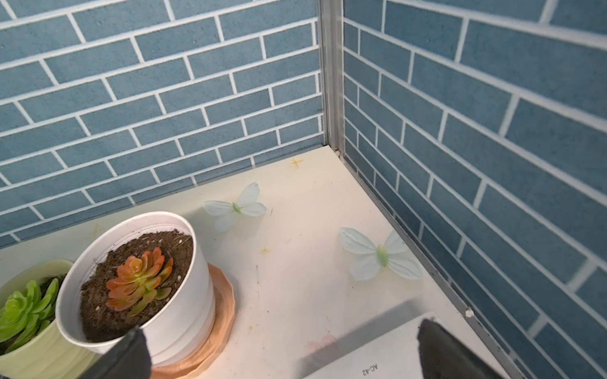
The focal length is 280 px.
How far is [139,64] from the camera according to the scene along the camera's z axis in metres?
0.394

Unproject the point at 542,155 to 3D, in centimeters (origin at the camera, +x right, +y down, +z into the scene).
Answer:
(18.0, -2.5, 22.8)

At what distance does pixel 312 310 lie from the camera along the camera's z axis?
1.116 feet

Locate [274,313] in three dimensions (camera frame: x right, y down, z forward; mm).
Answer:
(-37, 140, 339)

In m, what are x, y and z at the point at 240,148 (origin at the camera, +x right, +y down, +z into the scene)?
(-0.129, -0.078, 0.547)

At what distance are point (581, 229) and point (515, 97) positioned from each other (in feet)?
0.330

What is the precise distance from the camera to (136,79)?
40.4 centimetres

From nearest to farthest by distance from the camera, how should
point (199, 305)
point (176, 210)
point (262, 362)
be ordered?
point (199, 305), point (262, 362), point (176, 210)

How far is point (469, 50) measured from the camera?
25.6 cm

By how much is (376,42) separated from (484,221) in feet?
0.806

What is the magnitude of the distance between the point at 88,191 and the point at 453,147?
22.90 inches

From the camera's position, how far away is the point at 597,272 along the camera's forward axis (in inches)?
8.69

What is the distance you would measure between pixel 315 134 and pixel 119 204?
16.43 inches

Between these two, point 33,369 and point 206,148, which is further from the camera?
point 206,148

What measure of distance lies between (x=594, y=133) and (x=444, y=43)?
0.139 metres

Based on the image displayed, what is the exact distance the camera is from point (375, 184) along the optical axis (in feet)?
1.712

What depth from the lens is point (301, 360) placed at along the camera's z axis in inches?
11.97

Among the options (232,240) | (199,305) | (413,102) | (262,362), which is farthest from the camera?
(232,240)

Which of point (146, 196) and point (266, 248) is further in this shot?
point (146, 196)

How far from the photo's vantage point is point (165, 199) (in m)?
0.508

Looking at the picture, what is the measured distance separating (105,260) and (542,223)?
0.412 meters

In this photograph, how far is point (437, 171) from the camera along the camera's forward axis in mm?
348

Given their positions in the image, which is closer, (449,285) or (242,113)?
(449,285)
